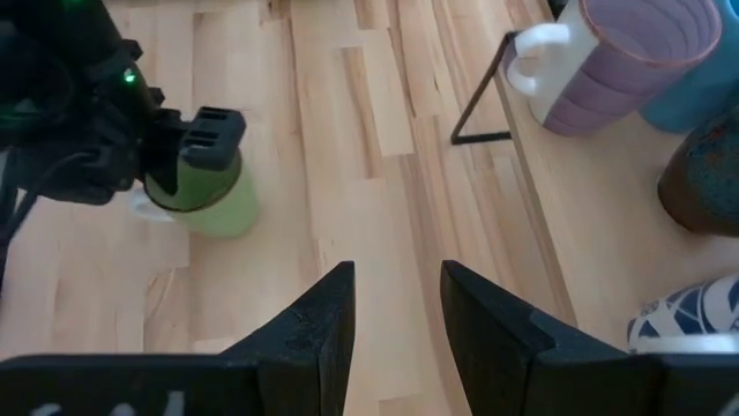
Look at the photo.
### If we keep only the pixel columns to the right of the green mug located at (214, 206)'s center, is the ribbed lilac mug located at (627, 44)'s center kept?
yes

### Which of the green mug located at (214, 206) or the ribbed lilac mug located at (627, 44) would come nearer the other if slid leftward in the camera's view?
the ribbed lilac mug

